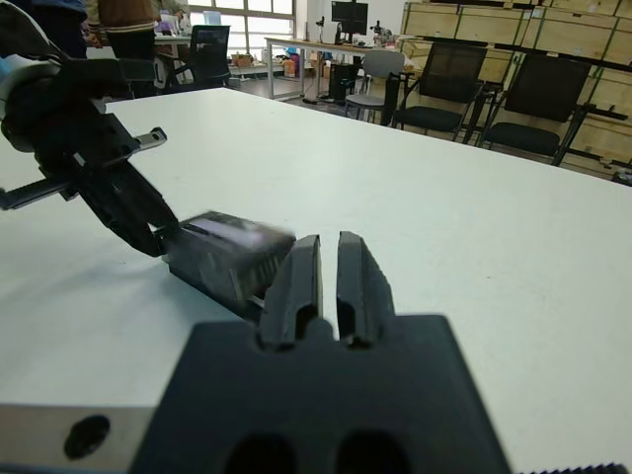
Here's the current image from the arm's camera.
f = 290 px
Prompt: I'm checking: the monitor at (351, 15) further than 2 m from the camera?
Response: yes

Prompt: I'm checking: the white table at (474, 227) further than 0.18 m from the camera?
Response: yes

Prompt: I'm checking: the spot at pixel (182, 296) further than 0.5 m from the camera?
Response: no

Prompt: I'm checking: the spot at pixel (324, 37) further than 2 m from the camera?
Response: yes

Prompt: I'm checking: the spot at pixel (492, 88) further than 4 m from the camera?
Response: no

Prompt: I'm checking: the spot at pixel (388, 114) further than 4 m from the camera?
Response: no

